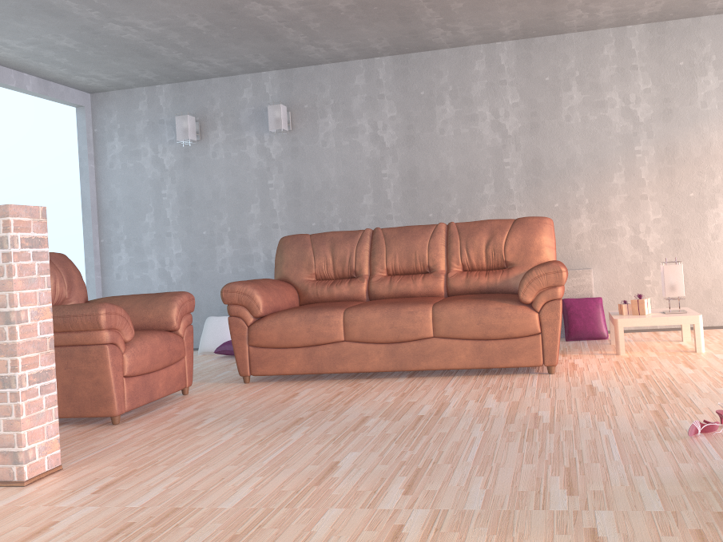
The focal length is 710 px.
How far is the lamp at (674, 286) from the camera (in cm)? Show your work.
Edge pixels: (674, 261), (678, 312)
Physical size ≈ 34.7 cm
Size in the image = sqrt((678 - 674)^2 + (312 - 261)^2) = 51 px
Distance = focal length * physical size / size in the image = 710 * 34.7 / 51 = 483.1 cm
